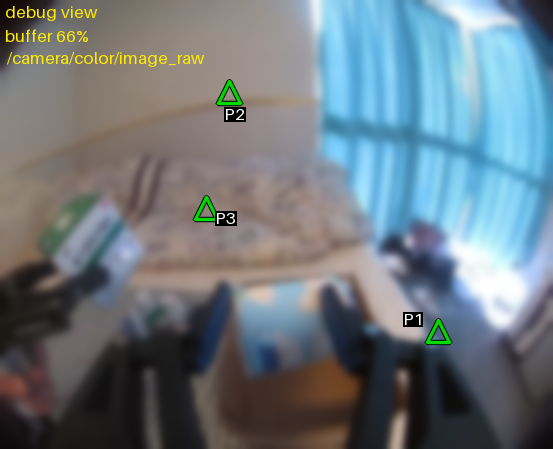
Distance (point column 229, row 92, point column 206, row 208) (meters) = 0.800
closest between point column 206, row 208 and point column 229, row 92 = point column 206, row 208
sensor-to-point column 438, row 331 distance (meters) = 0.930
